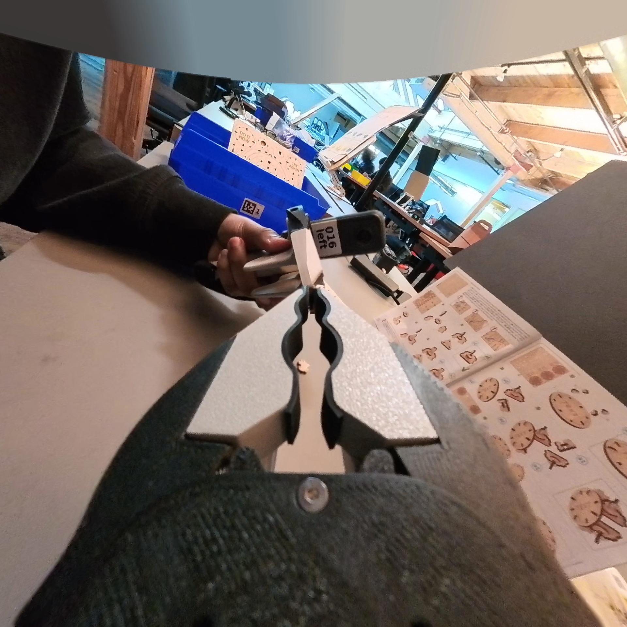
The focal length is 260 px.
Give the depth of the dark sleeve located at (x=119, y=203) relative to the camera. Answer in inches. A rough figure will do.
10 inches.
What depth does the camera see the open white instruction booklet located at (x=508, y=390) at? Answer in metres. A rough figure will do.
0.30 metres.
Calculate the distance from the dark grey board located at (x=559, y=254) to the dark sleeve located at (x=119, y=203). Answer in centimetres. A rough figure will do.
56 centimetres.
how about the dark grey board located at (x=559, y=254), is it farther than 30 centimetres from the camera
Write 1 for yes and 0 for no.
1
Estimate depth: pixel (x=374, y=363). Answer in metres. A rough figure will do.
0.09 metres.
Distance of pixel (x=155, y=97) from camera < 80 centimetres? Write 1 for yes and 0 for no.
0
